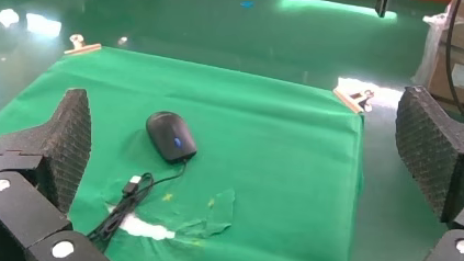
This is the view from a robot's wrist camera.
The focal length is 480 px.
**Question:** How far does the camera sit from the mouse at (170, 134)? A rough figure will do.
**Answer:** Approx. 73 centimeters.

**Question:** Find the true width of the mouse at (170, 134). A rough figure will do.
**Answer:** Approx. 6 centimeters.

